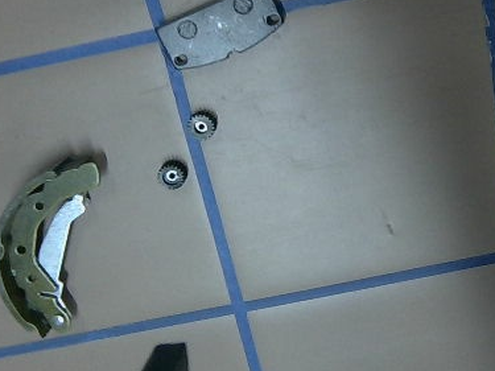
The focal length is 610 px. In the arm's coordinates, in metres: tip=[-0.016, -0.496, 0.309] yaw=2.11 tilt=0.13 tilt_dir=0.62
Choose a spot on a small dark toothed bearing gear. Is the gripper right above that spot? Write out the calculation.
Small dark toothed bearing gear: pixel (172, 173)
Spot straight below the gripper: (337, 106)
Offset right in the picture: about -0.132 m
Offset up in the picture: about -0.051 m
Picture right, in the arm's axes = (cos(yaw), sin(yaw)) = (cos(2.11), sin(2.11)) = (-0.513, 0.858)
Picture up, in the arm's axes = (-sin(yaw), cos(yaw)) = (-0.858, -0.513)
Move = offset right * picture right + offset up * picture up = -0.132 * (-0.513, 0.858) + (-0.051) * (-0.858, -0.513) = (0.111, -0.087) m
Target = tip + move = (-0.016, -0.496) + (0.111, -0.087) = (0.095, -0.583) m
Distance to move = sqrt(0.111^2 + (-0.087)^2) = 0.141 m
Lined up (within 0.02 m)? 0.141 >= 0.02, so no
